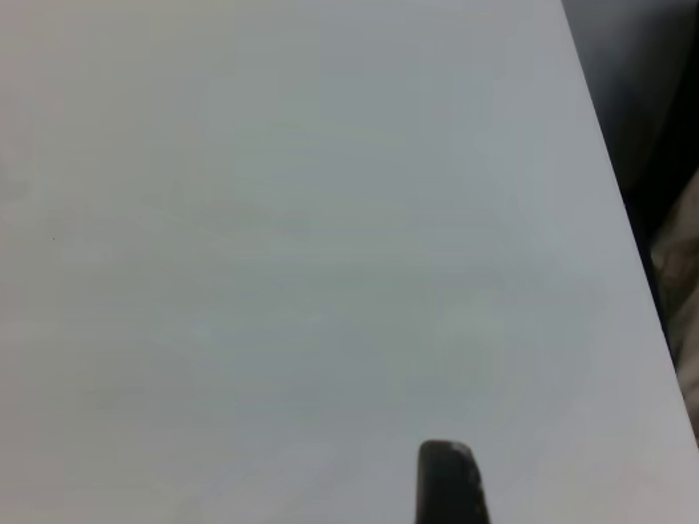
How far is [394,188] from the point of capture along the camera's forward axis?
0.595 meters

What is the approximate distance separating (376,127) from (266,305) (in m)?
0.179

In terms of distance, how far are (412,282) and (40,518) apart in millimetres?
272

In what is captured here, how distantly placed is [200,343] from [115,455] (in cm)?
8.7

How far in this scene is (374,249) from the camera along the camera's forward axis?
565 millimetres

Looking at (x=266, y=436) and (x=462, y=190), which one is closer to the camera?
(x=266, y=436)

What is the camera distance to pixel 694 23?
3.312 feet

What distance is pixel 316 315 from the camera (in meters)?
0.532

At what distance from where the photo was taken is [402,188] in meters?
0.596

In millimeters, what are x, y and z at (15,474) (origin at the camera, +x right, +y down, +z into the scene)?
(-192, 122, 460)

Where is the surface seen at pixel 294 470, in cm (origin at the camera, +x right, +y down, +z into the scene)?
(-3.2, 12.3, 47.4)

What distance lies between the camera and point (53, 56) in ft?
2.108

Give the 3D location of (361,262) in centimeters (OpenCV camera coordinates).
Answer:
(0.8, 0.0, 55.8)

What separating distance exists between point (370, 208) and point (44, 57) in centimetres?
29.1

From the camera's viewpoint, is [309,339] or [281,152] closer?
[309,339]

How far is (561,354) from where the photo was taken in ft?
1.736

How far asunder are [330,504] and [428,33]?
40.6 cm

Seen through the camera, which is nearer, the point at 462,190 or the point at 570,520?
the point at 570,520

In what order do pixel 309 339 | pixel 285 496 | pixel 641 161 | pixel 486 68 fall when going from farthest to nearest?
1. pixel 641 161
2. pixel 486 68
3. pixel 309 339
4. pixel 285 496

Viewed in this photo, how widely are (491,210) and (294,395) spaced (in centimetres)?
20.3

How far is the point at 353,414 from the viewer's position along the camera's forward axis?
0.496 m

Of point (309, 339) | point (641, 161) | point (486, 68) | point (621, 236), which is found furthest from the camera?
point (641, 161)

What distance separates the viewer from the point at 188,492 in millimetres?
462
